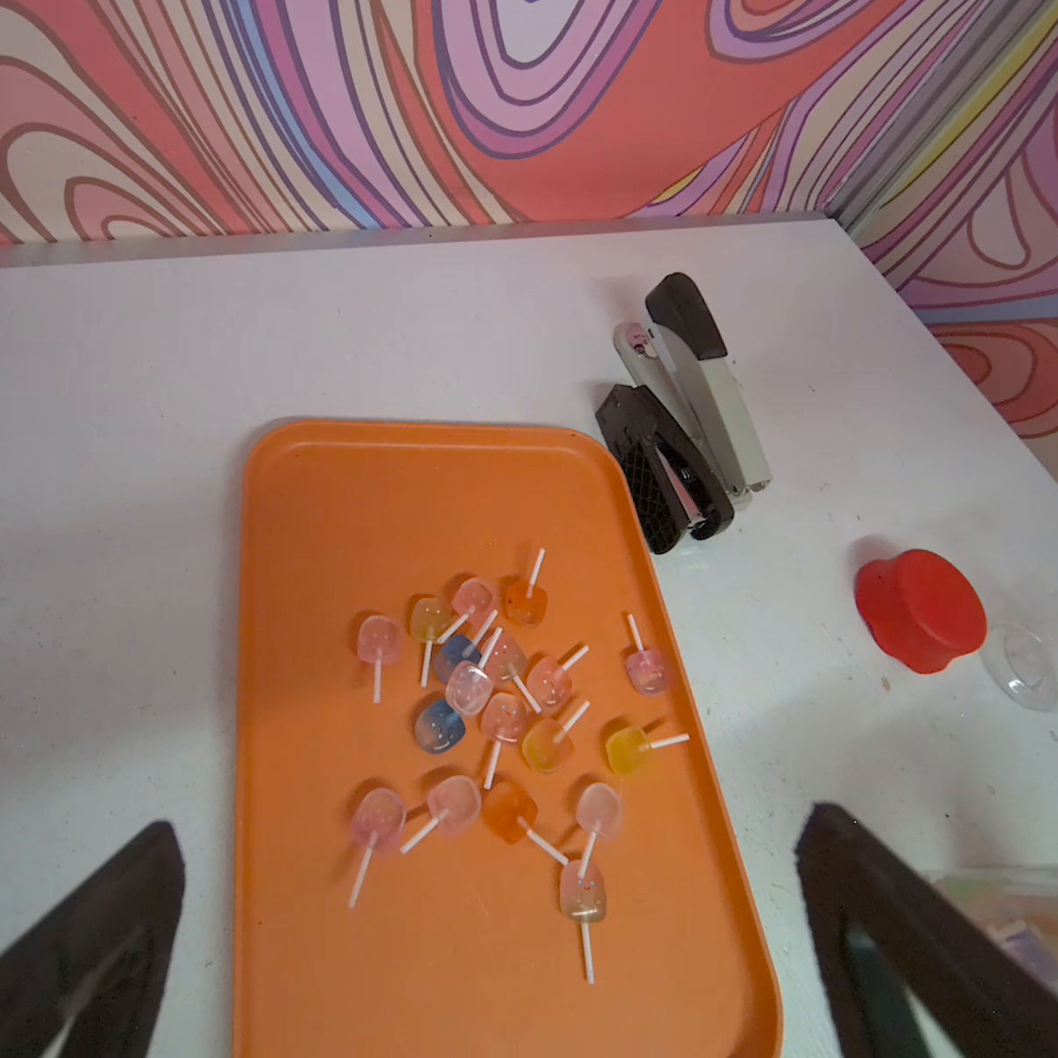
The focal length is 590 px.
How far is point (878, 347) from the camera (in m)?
0.545
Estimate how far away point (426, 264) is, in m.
0.433
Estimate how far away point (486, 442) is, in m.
0.366
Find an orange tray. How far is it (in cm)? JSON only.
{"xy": [384, 509], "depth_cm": 32.8}
